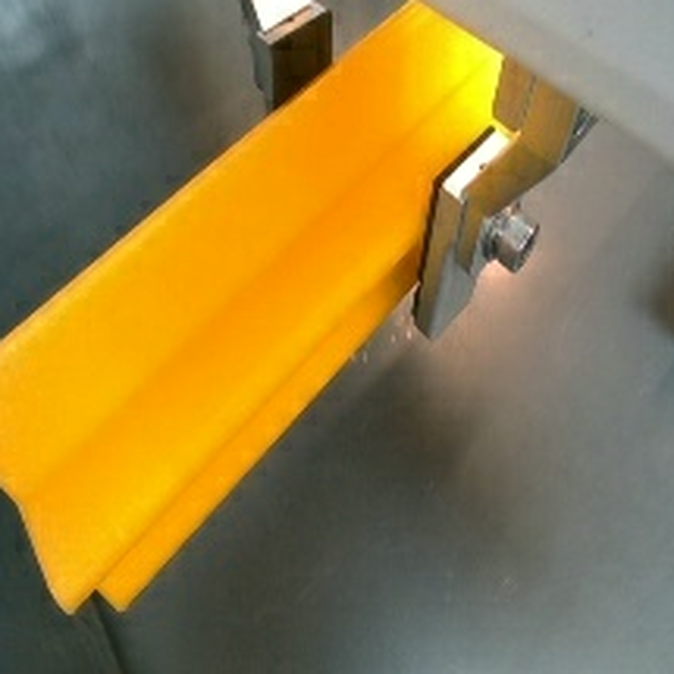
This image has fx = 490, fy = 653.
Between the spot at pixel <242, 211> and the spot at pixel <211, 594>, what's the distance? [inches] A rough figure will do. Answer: roughly 4 inches
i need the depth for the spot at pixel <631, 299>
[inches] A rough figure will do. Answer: roughly 8 inches
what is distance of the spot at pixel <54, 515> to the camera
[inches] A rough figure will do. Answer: roughly 4 inches
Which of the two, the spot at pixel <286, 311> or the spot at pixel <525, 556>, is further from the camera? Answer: the spot at pixel <525, 556>
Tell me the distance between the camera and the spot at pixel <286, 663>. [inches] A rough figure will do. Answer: roughly 6 inches
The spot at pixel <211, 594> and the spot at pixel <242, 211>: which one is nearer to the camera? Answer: the spot at pixel <242, 211>
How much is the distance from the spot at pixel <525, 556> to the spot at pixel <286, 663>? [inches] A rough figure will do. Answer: roughly 3 inches
